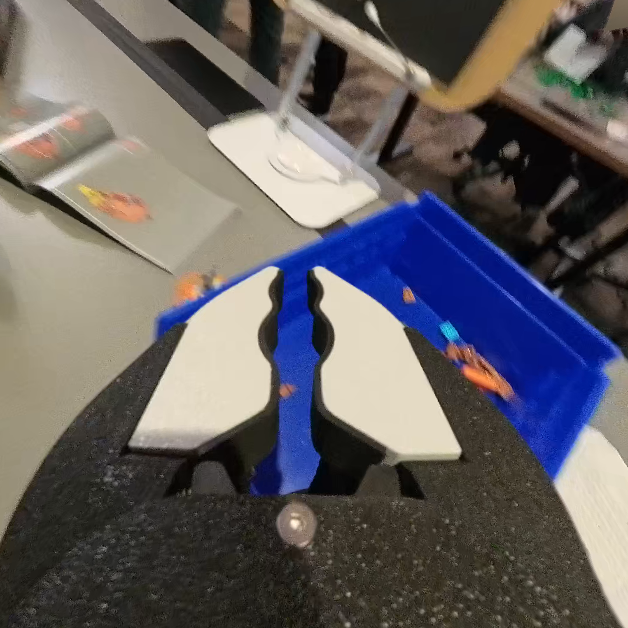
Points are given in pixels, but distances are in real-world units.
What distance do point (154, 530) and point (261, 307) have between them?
0.207ft

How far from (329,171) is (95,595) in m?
0.49

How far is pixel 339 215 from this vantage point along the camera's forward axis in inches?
16.85

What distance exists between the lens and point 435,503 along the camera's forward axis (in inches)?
2.36

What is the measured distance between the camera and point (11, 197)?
31.8cm

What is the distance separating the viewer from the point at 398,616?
0.149ft

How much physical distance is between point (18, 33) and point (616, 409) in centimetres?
95.0

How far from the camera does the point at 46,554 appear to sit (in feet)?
0.16

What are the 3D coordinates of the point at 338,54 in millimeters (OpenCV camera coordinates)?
(139, -1559, 1870)

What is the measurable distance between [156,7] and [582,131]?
4.513 ft

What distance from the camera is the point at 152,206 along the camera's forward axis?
13.77 inches

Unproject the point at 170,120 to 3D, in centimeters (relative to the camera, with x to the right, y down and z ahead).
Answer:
(-20.7, -28.2, 44.5)

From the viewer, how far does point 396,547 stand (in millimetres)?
51

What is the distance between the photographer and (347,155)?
1.666ft

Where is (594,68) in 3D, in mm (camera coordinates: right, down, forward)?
(1184, -1054, 1403)

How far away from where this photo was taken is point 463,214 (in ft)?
6.45

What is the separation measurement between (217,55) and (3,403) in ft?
2.12

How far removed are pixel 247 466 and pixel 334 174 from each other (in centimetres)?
45.6
